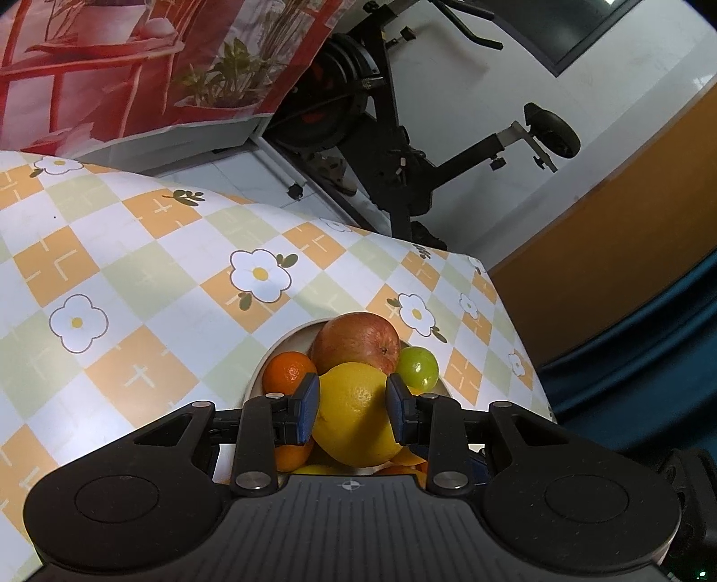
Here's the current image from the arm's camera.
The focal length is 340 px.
Tell me whether point x=419, y=329 is closer to the camera than point x=345, y=418. Format: JSON
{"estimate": false}
Which has the larger depth value, point x=564, y=184 or point x=528, y=252? Format: JSON
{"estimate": "point x=564, y=184"}
How far back from the lens is point x=151, y=444, in mm? Format: JSON
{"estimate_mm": 72}
So how far is point x=151, y=444 from point x=399, y=94, in mm? Format: JSON
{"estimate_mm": 1418}
